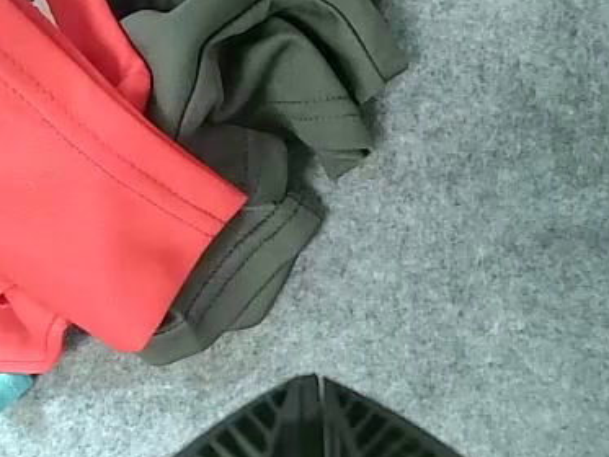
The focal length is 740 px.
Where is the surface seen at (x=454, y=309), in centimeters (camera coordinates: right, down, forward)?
(4.9, 2.7, 24.0)

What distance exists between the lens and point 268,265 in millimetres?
231

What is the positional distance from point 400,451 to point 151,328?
0.112m

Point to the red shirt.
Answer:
(25, 157)

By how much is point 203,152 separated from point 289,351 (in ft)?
0.247

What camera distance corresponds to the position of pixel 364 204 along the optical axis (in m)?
0.239

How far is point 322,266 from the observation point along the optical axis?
243mm

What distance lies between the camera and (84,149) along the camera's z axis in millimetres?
183

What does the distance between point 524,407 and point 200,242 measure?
0.123 metres

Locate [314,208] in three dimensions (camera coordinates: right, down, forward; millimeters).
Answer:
(3, -7, 238)

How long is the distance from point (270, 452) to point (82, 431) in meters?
0.166

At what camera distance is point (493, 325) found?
24.0 cm

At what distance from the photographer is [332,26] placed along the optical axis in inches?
8.28

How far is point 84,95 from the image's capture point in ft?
0.589

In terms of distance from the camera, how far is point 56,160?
7.26 inches
